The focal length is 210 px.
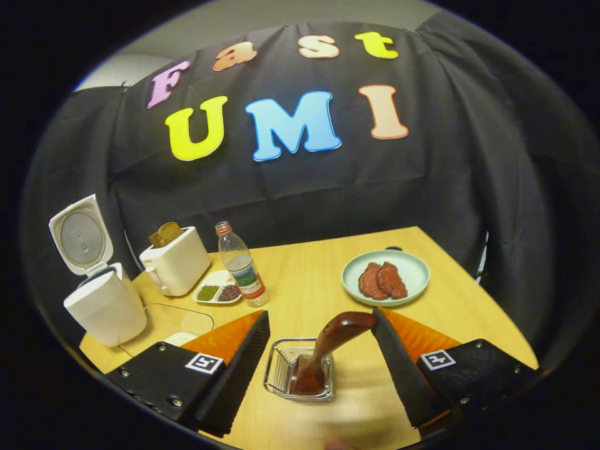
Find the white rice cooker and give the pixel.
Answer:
[105,308]

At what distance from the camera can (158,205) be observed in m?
0.825

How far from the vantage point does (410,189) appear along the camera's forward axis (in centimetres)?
69.3

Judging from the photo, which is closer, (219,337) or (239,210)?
(219,337)

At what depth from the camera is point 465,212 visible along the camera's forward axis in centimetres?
59.7

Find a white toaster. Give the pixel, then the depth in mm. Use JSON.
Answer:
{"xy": [177, 267], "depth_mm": 486}

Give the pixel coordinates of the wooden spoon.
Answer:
(334,335)

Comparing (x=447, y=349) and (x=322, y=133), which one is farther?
(x=322, y=133)

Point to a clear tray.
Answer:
(182,319)

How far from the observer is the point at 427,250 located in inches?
18.35

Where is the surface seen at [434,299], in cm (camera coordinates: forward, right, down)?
(30.1, 25.9, 16.6)

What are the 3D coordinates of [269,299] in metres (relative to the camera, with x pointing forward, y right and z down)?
(0.441, -0.076, 0.196)

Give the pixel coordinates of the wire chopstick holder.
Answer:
(281, 373)

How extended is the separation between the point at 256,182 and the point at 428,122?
2.470 ft

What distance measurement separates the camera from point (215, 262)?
26.43 inches

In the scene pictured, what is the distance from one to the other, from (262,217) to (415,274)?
2.003 feet

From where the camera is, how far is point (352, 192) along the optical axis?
2.396 ft

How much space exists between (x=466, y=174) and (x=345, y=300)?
28.34 inches

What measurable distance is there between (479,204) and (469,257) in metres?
0.264

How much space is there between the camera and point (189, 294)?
504 millimetres

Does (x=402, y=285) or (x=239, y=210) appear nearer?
(x=402, y=285)

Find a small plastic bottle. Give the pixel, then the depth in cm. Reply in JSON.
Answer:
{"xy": [240, 265], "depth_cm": 38.2}

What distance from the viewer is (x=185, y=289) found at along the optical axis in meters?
0.502
